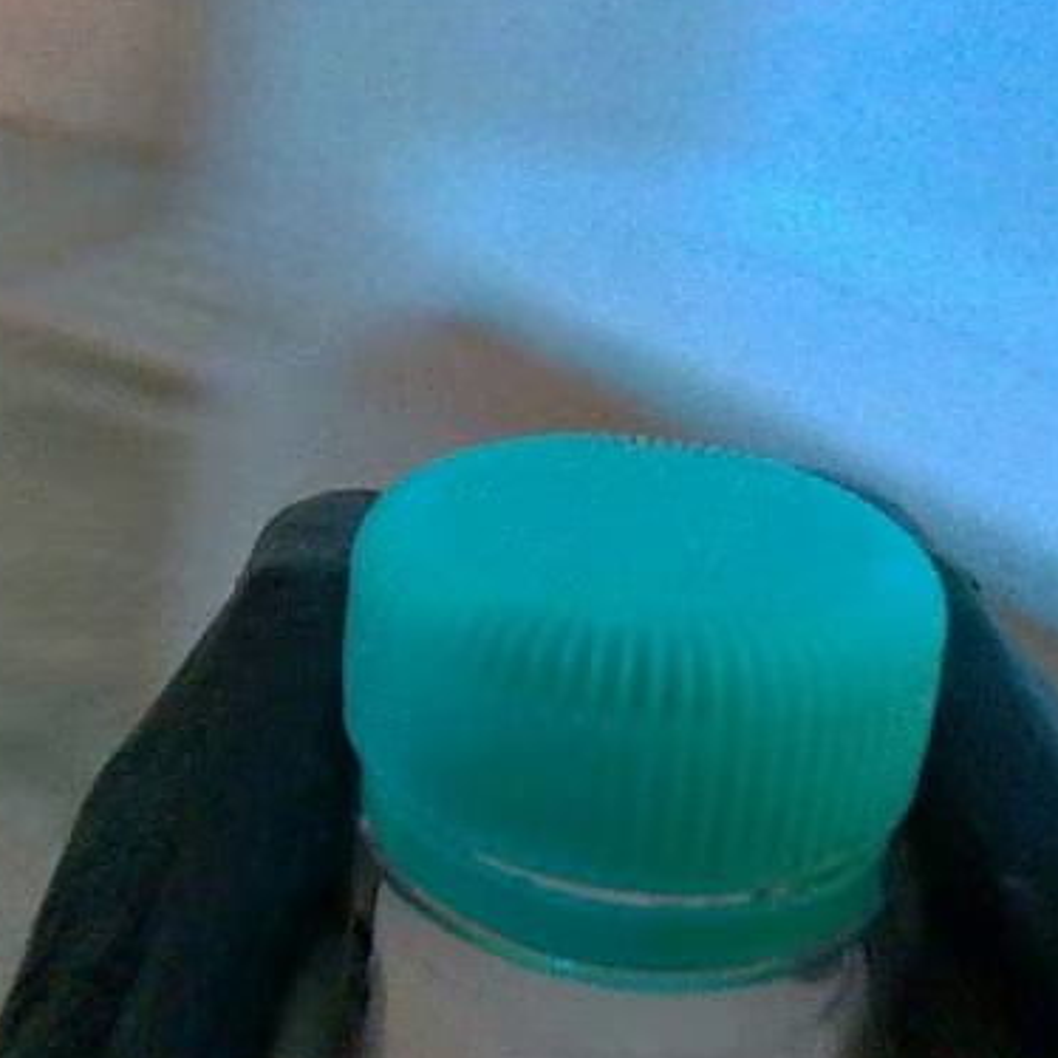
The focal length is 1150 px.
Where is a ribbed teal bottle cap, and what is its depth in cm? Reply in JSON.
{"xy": [643, 669], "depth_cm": 5.7}
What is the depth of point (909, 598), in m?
0.064
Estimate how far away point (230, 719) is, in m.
0.062
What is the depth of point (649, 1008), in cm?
6.0
